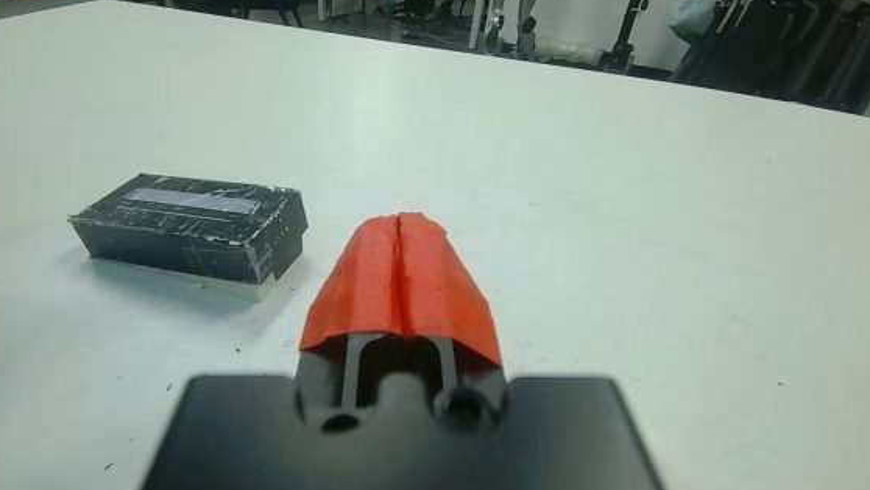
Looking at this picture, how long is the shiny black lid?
12.0cm.
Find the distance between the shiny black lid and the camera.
25.2cm.
